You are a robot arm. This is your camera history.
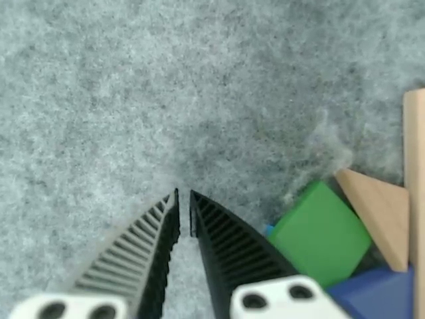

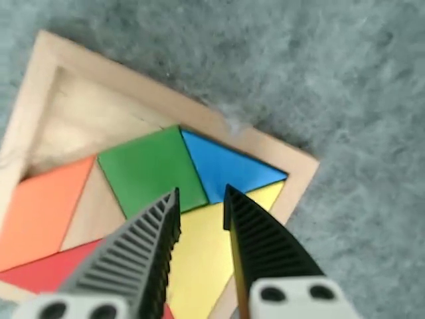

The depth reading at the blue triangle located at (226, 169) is 0.126 m.
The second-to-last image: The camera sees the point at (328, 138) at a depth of 0.129 m.
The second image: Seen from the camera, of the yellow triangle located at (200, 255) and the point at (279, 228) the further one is the yellow triangle located at (200, 255).
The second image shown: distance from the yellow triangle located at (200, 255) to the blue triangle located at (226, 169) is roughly 0.041 m
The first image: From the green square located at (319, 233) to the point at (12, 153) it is 0.130 m.
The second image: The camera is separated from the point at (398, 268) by 0.148 m.
